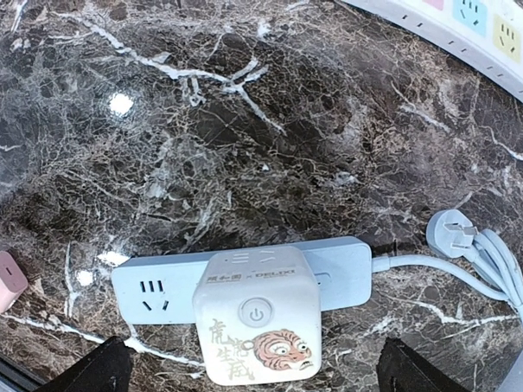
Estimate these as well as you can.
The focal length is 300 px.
Sweeping a vertical line from the image's left edge toward its right, would it reach the pale blue power strip at [155, 290] before the white cube plug at [256, 316]?
A. no
B. yes
B
Pulled directly away from the camera, would the pale blue power strip at [155, 290] lead the way ahead of the white cube plug at [256, 316]?
A. no
B. yes
B
To give the pale blue power strip at [155, 290] more sideways clearance from the white cube plug at [256, 316], which way should the pale blue power strip at [155, 290] be slid in the image, left or right?
A. right
B. left
B
